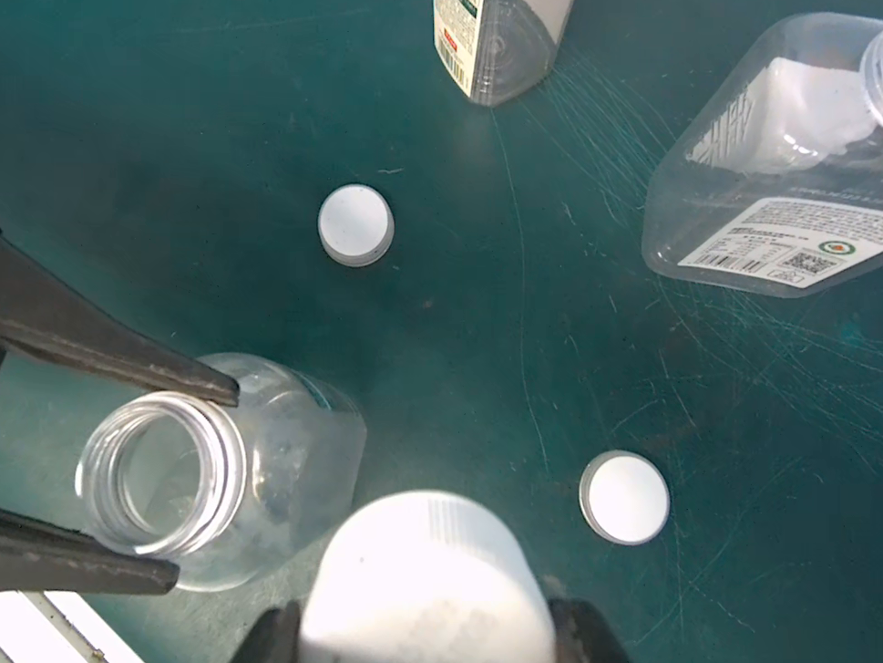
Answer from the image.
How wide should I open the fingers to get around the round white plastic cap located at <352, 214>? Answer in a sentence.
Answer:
The real width of the round white plastic cap located at <352, 214> is roughly 4.0cm.
